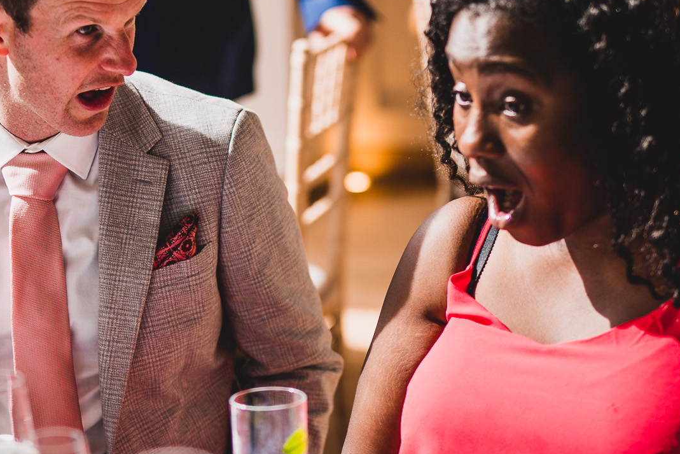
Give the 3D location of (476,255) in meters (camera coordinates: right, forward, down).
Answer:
(0.17, 1.64, 0.03)

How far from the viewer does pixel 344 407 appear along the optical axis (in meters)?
3.78

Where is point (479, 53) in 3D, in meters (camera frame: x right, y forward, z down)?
(0.15, 1.46, -0.19)

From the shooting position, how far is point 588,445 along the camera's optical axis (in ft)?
4.76

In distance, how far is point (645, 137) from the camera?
1446 mm

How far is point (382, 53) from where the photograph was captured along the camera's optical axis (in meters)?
6.57

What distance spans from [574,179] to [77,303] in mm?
743

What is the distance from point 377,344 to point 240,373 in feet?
1.24

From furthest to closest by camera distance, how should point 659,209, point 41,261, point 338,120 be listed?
point 338,120
point 41,261
point 659,209

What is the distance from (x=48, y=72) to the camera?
180 centimetres

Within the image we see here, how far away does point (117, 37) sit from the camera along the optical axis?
181 centimetres

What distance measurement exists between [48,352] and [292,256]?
0.37 metres

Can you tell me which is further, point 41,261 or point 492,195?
point 41,261

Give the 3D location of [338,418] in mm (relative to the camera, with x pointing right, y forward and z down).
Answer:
(-5, 3674, 513)

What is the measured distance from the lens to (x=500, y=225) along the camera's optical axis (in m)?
1.49

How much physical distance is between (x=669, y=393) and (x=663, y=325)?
0.24 ft

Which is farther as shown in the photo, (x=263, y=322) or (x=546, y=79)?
(x=263, y=322)

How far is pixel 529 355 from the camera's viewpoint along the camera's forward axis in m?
1.52

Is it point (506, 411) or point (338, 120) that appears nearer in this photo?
point (506, 411)

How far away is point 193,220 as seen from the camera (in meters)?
1.86

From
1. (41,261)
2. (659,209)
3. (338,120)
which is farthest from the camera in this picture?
(338,120)

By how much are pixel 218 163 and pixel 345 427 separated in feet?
5.91

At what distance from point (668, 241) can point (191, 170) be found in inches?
27.5
